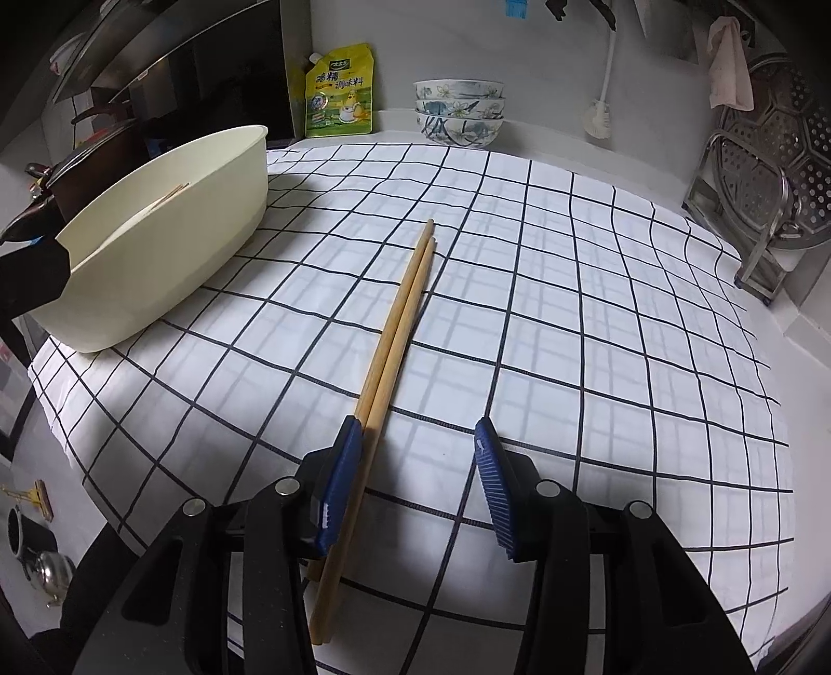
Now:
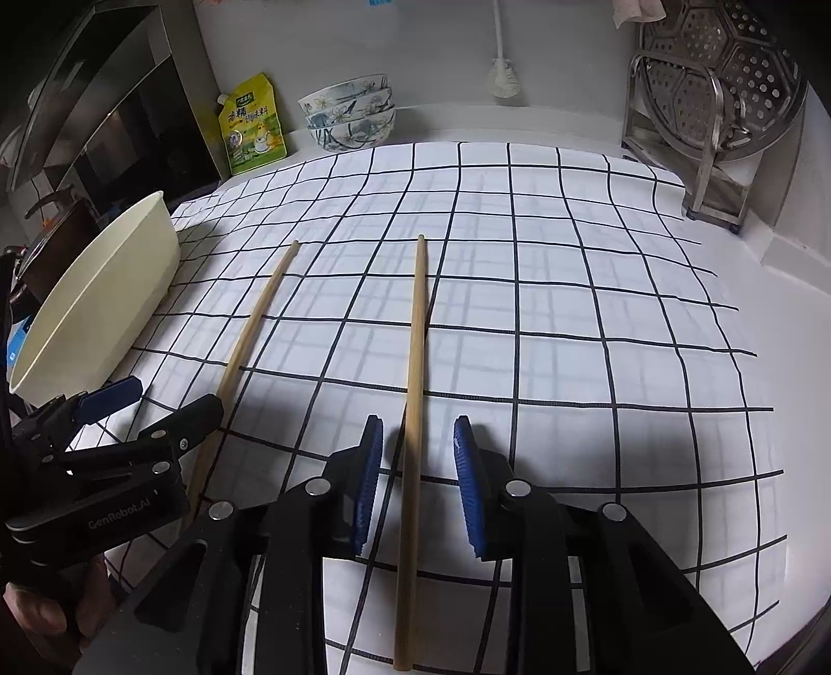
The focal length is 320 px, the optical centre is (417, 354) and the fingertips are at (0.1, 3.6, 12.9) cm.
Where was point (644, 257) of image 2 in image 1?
[714, 314]
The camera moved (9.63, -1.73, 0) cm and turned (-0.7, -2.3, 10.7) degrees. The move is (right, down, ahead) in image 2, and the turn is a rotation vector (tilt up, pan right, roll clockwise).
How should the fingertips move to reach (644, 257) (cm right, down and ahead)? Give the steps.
Same point in image 1: (714, 314)
Lens distortion: too large to triangulate
Depth by eye ~ 17.7 cm
Right of the camera ~ 16.1 cm
Down from the camera ~ -6.8 cm
Offset = (right, down, depth) - fingertips = (16.1, -6.8, 17.7) - (0.1, 3.6, 12.9) = (16.0, -10.4, 4.8) cm
Between the fingers? no
